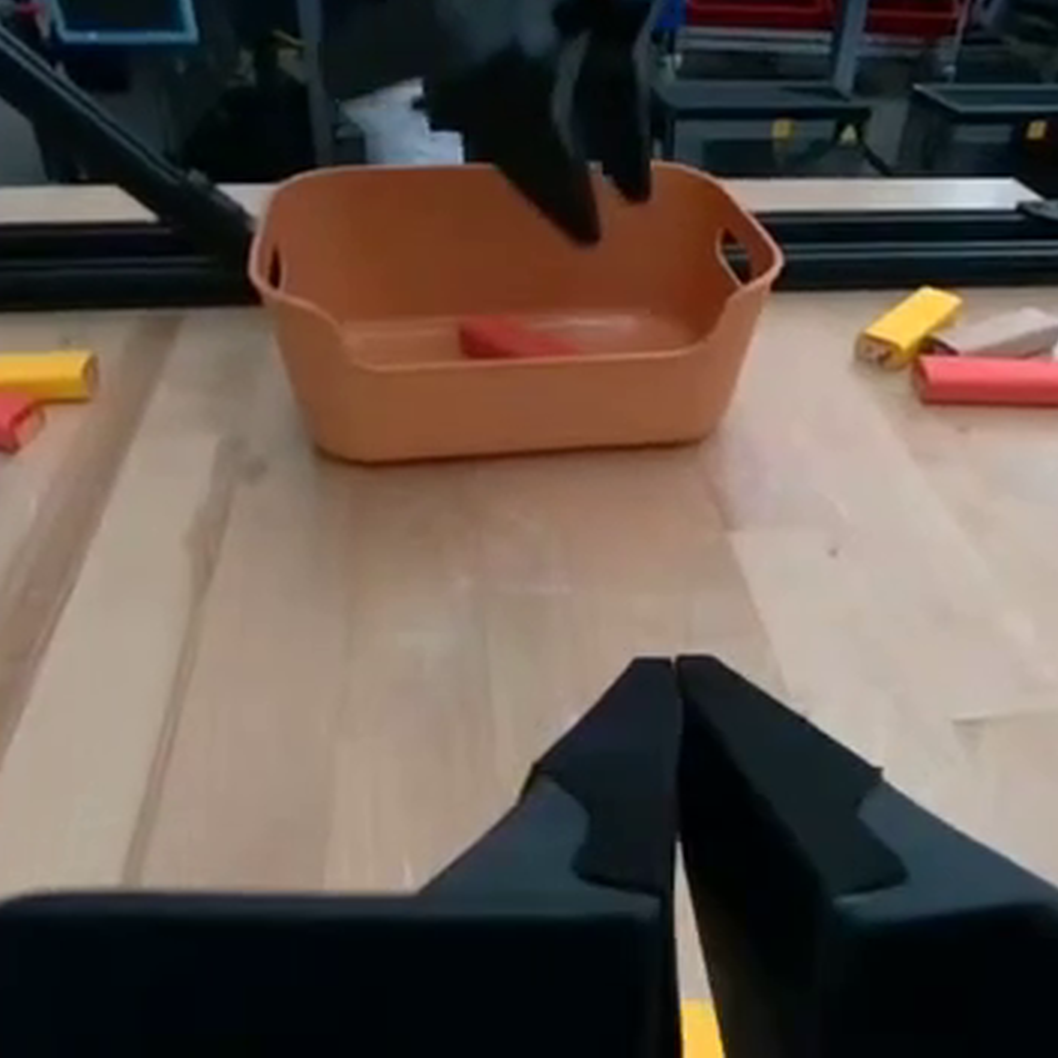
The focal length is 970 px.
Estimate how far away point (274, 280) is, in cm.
40.1
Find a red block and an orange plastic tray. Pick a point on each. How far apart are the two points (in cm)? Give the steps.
Red block: pixel (960, 382), depth ≈ 44.3 cm
Orange plastic tray: pixel (403, 250), depth ≈ 46.0 cm
Gap in the image plane ≈ 26.6 cm
Depth gap = 46.0 − 44.3 = 1.7 cm
Distance = √(gap in the image plane² + depth gap²) = √(26.6² + 1.7²) = 26.7 cm
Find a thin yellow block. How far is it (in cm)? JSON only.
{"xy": [921, 313], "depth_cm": 48.7}
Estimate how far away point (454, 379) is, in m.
0.36
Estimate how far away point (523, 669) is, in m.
0.31
